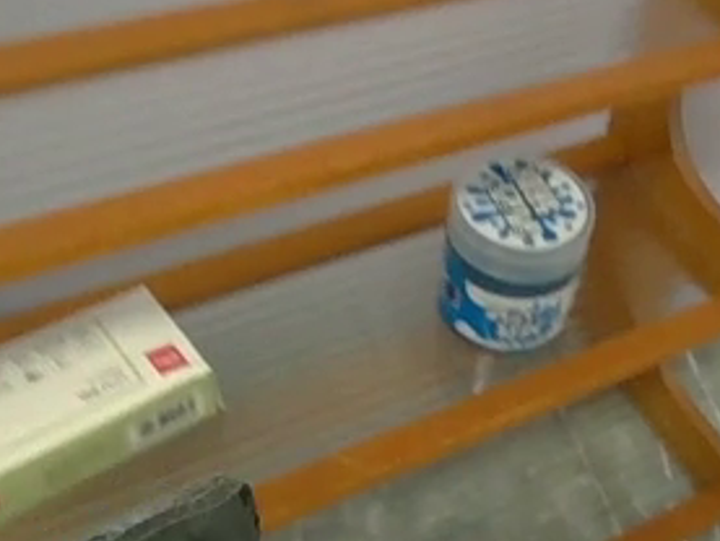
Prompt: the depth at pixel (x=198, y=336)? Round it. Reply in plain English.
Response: 53 centimetres from the camera.

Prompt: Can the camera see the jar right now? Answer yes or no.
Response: yes

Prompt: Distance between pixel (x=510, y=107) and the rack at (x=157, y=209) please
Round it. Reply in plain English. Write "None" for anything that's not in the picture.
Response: Estimated: 14 centimetres.

